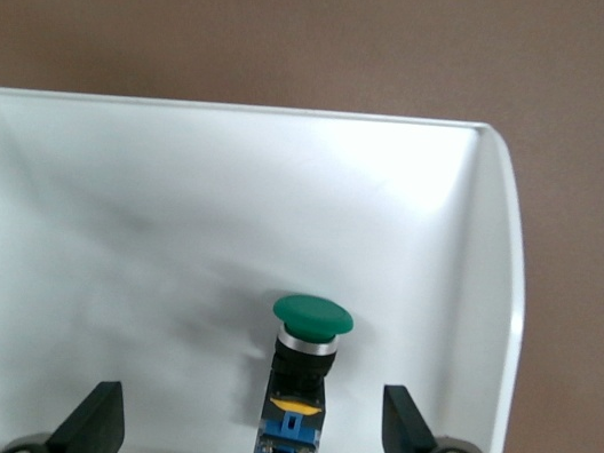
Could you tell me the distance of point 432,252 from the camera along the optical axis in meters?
0.229

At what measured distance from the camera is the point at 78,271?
0.235m

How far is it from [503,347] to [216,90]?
0.736ft

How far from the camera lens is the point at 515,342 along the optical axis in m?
0.174

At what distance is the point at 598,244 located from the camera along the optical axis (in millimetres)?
300

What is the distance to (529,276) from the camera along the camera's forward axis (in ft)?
1.000

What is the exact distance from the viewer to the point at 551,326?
31.0 centimetres

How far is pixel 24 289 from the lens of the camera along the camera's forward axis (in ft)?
0.779

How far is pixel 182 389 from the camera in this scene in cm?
24.3

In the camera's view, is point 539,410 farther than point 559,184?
Yes

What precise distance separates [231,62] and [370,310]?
18.0 centimetres

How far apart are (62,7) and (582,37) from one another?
33.1 cm

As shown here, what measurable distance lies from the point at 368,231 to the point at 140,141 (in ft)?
0.408

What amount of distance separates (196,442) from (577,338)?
0.866 feet

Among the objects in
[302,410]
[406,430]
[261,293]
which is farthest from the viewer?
[261,293]

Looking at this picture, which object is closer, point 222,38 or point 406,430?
point 406,430

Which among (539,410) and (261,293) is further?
(539,410)

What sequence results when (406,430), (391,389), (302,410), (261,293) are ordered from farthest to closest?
(261,293) > (302,410) > (391,389) > (406,430)

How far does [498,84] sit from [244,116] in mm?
171

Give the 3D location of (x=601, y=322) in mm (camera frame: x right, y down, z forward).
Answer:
(206, 66, 308)

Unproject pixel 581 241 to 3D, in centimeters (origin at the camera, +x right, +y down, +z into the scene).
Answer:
(18.7, 1.0, 30.0)

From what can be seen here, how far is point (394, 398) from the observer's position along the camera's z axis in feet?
0.443

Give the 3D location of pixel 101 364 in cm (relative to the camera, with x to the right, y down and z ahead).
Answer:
(-11.2, 7.7, 24.1)
